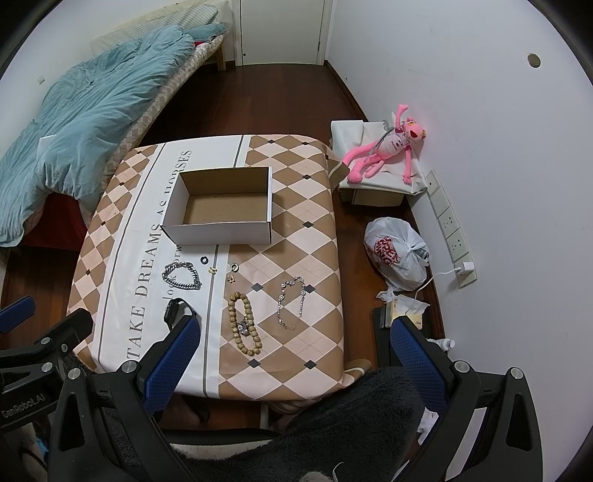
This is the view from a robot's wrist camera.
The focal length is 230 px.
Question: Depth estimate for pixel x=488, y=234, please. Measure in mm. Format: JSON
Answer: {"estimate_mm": 478}

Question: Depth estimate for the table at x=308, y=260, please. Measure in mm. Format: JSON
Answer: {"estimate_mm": 384}

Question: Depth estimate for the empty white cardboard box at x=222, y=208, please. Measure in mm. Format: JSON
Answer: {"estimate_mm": 417}

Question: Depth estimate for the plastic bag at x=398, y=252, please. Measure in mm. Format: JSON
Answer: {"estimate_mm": 695}

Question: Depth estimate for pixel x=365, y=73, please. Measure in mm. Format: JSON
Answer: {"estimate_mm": 1073}

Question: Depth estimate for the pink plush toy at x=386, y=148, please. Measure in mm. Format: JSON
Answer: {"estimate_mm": 814}

